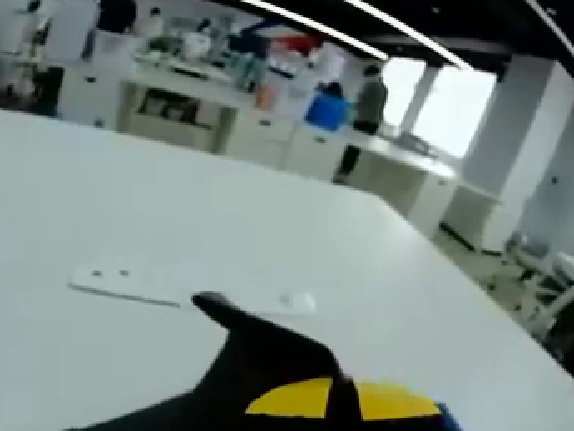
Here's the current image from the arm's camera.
pixel <147, 0> observed depth = 4.76m.
pixel <273, 235> distance from lens = 0.59m.
distance from pixel <89, 118> to pixel <336, 190> = 1.76m.
distance from camera to pixel <107, 227> = 0.44m.
depth to pixel <336, 190> = 0.99m.
pixel <89, 118> depth (from camera) = 1.91m.
depth at pixel <233, 99> = 2.38m.
Distance (pixel <233, 99>, pixel <273, 235>) = 2.01m.
